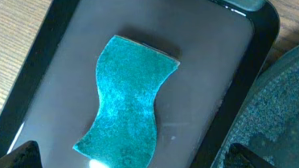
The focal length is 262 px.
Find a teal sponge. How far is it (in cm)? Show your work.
Position in the image: (127, 108)
Endpoints: (108, 167), (143, 44)
Apparent size = √((143 - 108)² + (167 - 44)²) = 128 px
Physical size ≈ 11.5 cm
Depth = focal length × physical size / apparent size = 262 × 11.5 / 128 = 23.5 cm
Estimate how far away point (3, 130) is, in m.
0.252
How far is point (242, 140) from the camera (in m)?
0.251
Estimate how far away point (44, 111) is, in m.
0.273
